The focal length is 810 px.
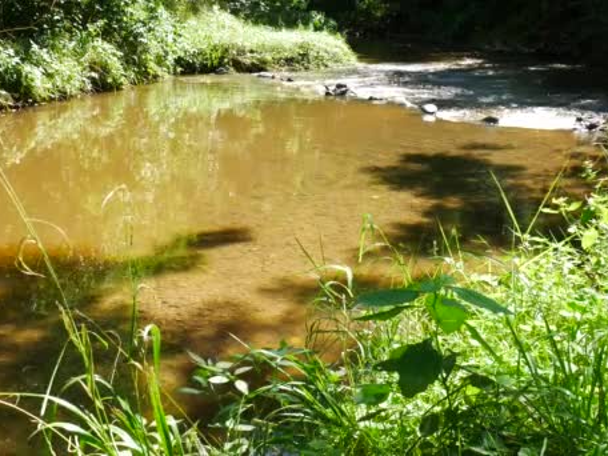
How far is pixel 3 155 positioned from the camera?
7545 millimetres

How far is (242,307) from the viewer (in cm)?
414

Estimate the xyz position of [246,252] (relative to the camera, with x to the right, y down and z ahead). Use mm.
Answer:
(-361, 153, 5013)

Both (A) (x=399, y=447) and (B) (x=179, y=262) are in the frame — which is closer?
(A) (x=399, y=447)

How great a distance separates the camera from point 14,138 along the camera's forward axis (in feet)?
27.1

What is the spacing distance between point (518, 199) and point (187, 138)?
3779 mm

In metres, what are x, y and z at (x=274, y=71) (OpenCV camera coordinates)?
(-0.59, -3.08, 15.90)

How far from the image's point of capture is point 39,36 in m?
11.3

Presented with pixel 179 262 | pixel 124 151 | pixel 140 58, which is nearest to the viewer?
pixel 179 262

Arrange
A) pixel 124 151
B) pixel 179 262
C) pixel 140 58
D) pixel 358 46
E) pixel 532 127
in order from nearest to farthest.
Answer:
pixel 179 262, pixel 124 151, pixel 532 127, pixel 140 58, pixel 358 46

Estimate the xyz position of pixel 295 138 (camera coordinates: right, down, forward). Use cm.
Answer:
(-10, -100, 900)

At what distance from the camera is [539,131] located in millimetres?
9989

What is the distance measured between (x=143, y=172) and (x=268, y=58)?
949cm

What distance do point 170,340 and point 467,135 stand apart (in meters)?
6.63

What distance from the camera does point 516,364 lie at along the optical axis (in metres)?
2.38

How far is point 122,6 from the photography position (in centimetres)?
1307

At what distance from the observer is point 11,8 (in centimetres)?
1157

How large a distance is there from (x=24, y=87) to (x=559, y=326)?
881 centimetres

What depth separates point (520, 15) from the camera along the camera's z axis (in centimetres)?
2184

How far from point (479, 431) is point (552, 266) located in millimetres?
1332

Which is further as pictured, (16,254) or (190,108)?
(190,108)

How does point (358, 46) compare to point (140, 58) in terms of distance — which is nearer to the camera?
point (140, 58)

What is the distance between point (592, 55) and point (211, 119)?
9.10 meters
